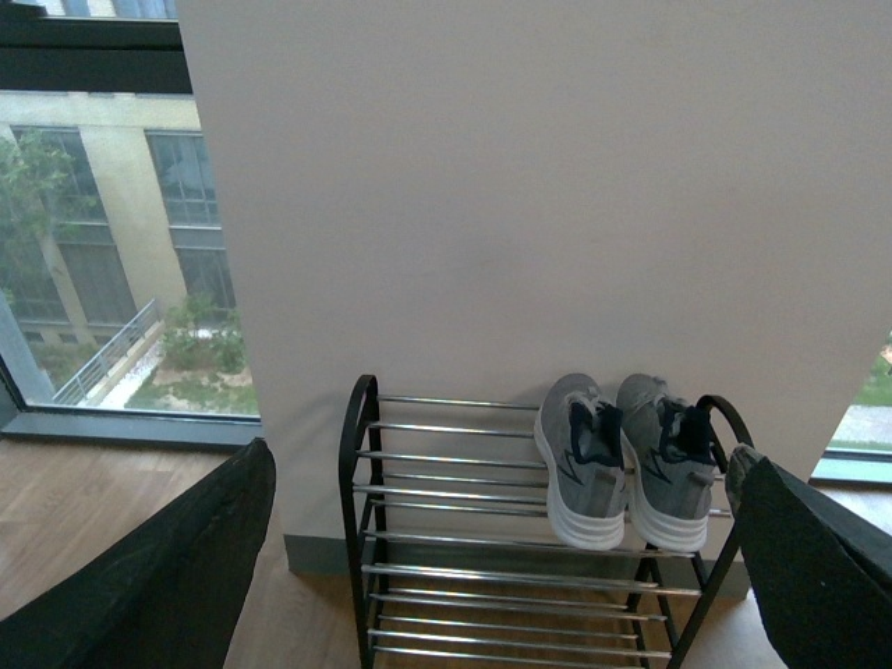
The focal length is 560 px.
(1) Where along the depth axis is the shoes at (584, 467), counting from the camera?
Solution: 56.8 cm
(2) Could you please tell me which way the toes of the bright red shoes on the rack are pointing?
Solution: The shoes on the rack are grey rather than bright red, and their toes point up towards the wall.
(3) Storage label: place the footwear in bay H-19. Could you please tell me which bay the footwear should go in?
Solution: The footwear should go in bay H-19.
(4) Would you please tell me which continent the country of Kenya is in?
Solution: Kenya is in Africa.
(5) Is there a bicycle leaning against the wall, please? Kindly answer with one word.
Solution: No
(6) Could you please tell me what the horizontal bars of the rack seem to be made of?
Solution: The horizontal bars seem to be made of shiny metal.
